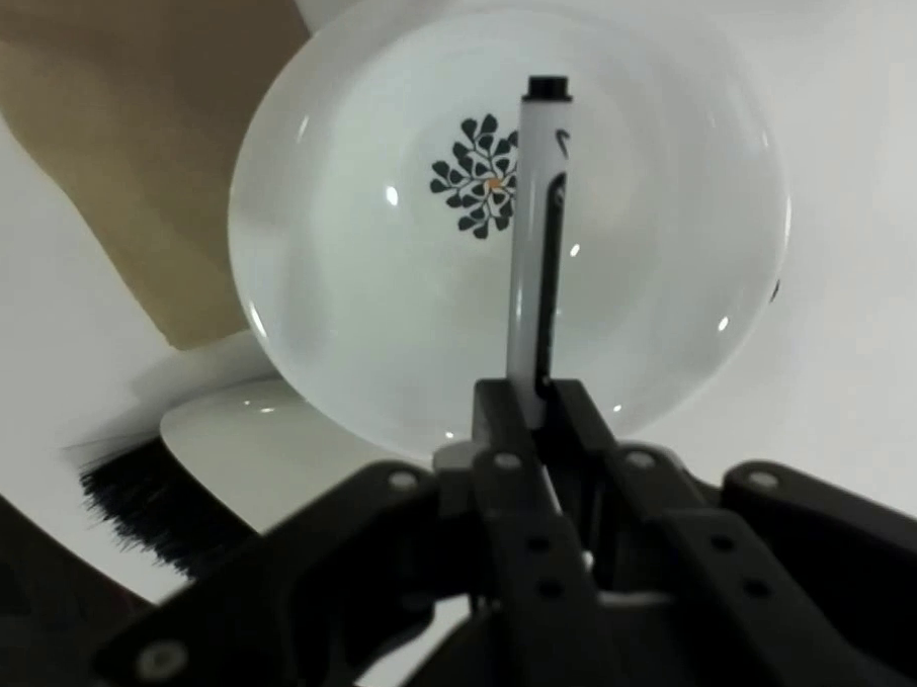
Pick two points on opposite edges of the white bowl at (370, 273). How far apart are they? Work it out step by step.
Real size ~ 14.3 cm
Edges: (230, 244), (781, 172)
Size in the image = sqrt((781 - 230)**2 + (244 - 172)**2) = 556 px
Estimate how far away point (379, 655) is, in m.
0.116
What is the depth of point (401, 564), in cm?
11.9
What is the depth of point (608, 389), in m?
0.239
